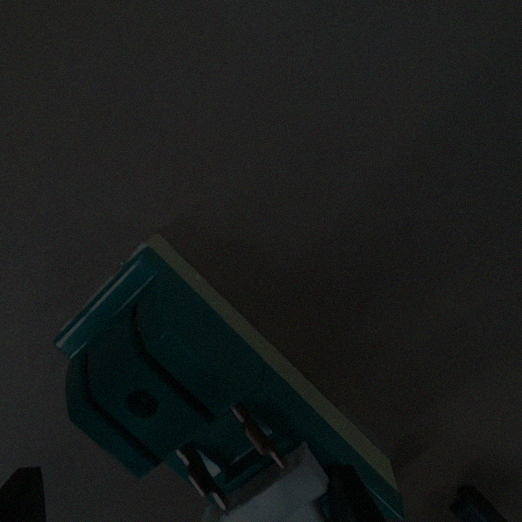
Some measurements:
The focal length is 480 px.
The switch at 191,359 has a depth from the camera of 12 centimetres.
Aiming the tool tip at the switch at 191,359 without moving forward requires 0 centimetres to the right and 5 centimetres up.
